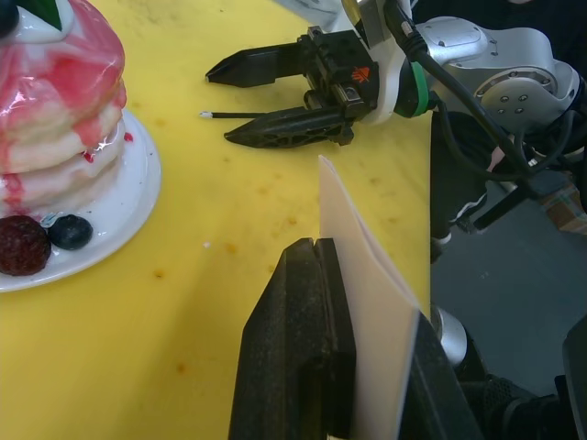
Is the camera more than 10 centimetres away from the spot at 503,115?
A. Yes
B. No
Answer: A
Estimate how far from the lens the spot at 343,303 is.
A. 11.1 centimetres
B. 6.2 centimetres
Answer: B
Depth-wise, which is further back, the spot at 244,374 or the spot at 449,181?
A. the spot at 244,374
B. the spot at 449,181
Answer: B
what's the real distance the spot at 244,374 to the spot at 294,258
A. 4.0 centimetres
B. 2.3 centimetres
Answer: B
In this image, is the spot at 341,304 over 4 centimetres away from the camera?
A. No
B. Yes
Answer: B
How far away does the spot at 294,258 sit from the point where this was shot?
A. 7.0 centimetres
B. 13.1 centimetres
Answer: A
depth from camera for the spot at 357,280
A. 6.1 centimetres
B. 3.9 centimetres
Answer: A
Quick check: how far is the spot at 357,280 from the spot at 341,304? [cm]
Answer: 0.5 centimetres.
